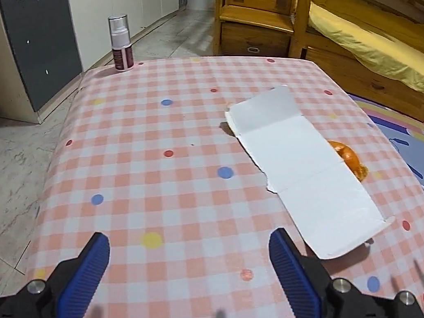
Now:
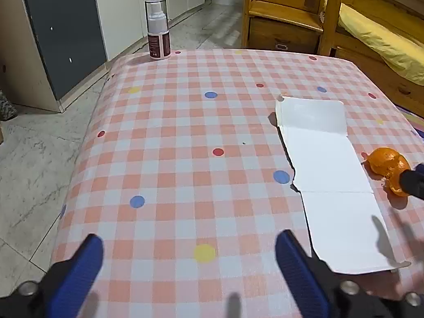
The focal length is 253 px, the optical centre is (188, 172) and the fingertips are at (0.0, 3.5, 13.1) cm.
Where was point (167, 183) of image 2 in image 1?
[123, 184]
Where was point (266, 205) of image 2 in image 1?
[209, 199]
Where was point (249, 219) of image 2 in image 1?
[193, 214]
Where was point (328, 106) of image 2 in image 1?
[279, 106]
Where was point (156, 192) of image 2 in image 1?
[113, 192]
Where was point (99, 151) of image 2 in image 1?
[67, 158]
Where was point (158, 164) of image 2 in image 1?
[115, 167]
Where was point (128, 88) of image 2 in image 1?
[93, 99]
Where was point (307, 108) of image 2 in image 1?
[258, 109]
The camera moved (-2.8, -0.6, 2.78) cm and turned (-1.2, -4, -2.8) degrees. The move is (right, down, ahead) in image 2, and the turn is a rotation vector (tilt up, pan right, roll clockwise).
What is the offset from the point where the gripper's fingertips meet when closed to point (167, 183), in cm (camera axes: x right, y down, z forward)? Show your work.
In image 1: (123, 184)
Lens distortion: too large to triangulate
Estimated depth: about 20.4 cm
Right of the camera = (x - centre x) * depth / focal length = (167 - 188) * 20.4 / 253 = -1.7 cm
Down from the camera = (y - centre y) * depth / focal length = (183 - 172) * 20.4 / 253 = 0.9 cm
Offset = (right, down, depth) - fingertips = (-1.7, 0.9, 20.4) - (0.0, 3.5, 13.1) = (-1.7, -2.6, 7.3) cm
Would the fingertips close on that exact spot? no
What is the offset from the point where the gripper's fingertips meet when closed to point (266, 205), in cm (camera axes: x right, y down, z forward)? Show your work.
In image 1: (209, 199)
Lens distortion: too large to triangulate
Estimated depth: about 18.7 cm
Right of the camera: about 6.0 cm
Down from the camera: about 2.6 cm
Offset = (right, down, depth) - fingertips = (6.0, 2.6, 18.7) - (0.0, 3.5, 13.1) = (6.0, -0.9, 5.6) cm
Would the fingertips close on that exact spot? no
